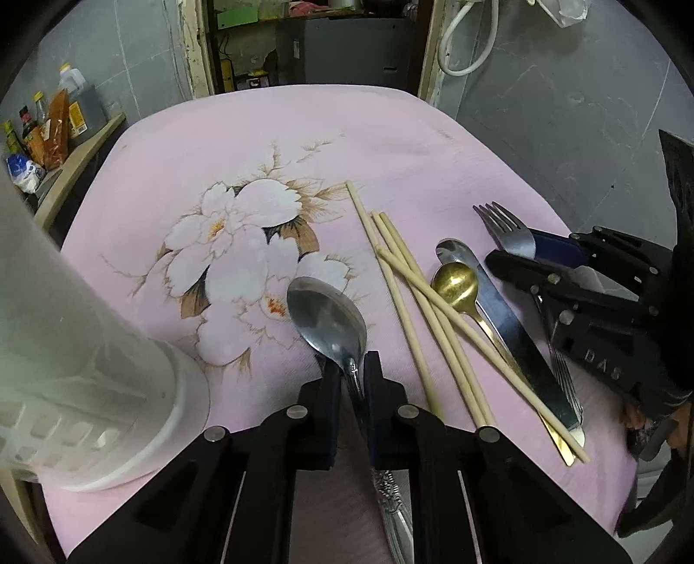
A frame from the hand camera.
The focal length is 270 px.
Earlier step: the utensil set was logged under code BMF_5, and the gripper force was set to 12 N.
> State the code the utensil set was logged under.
The utensil set was logged under code BMF_5.
> Give me the range from the camera to the large silver spoon seen at (x=327, y=316). Give it in centimeters. Return JSON.
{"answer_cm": 12.1}
> How far does the small gold spoon seen at (x=456, y=282) sit from the spot at pixel (x=415, y=257) in centimeters? Return JSON.
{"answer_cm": 3.0}
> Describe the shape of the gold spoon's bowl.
The gold spoon's bowl is rounded.
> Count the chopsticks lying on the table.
Four chopsticks
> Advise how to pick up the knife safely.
Grip it by the handle
